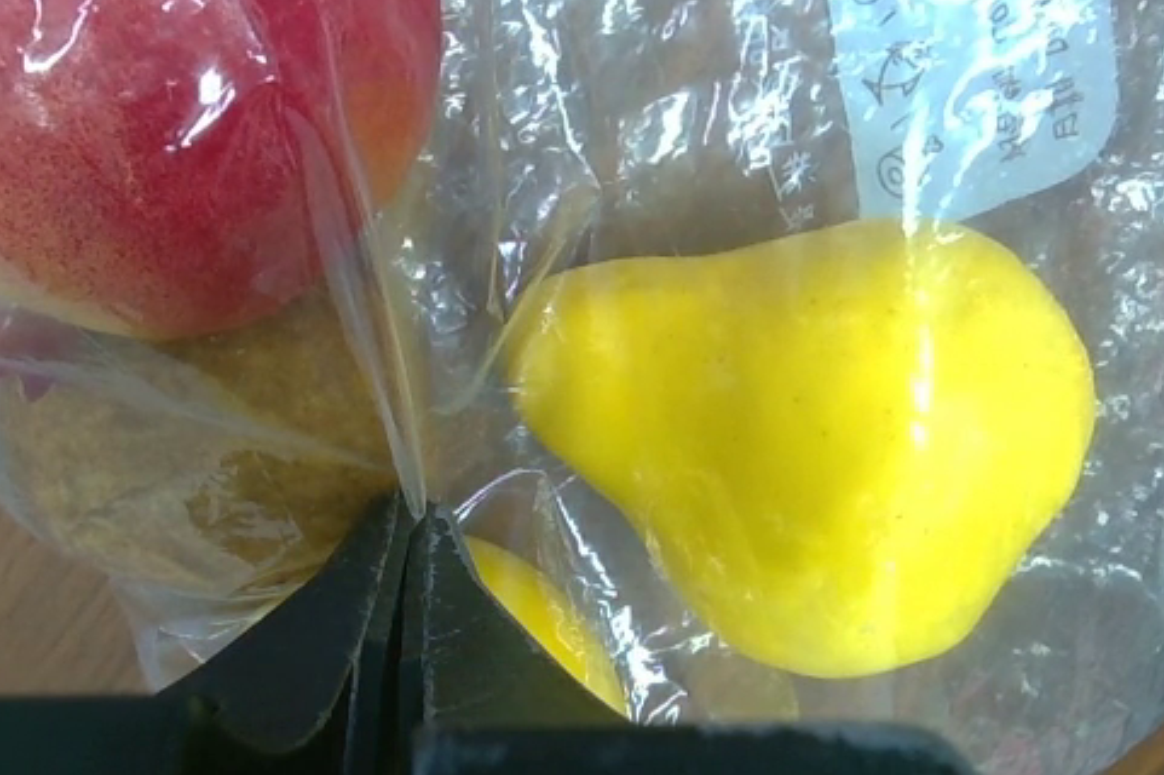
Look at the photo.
### Would shifting the yellow pear to the right, in the camera's view, reduce its clearance from the red fruit at <114, 42>?
no

### Suppose the yellow pear gets bumped rightward in the photo. Does that move it toward the centre?
no

### If this image were a map with north pointing down, which of the red fruit at <114, 42> or the yellow pear would lie further north?
the yellow pear

